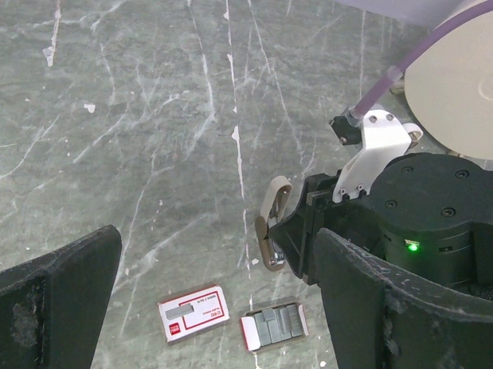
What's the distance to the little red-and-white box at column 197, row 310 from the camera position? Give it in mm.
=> 351 millimeters
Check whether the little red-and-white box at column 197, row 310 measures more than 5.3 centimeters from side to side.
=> no
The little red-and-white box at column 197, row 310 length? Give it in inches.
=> 2.6 inches
